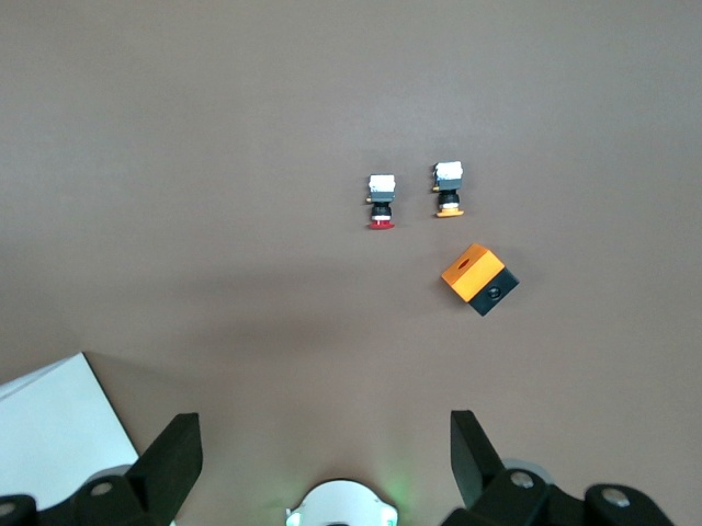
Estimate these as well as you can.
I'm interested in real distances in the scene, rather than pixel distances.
The estimated distance from the point at x=516, y=357 to the point at x=500, y=89 is 408 mm.
The distance from the point at x=462, y=461 to the point at x=214, y=364 is 607 mm.
The estimated distance from the point at x=679, y=446 to the point at x=179, y=250 is 873 mm.
Along the camera's viewing axis, the point at x=214, y=364 is 680 mm out.
Seen from the camera, the point at x=500, y=89 lies at a depth of 601 mm.
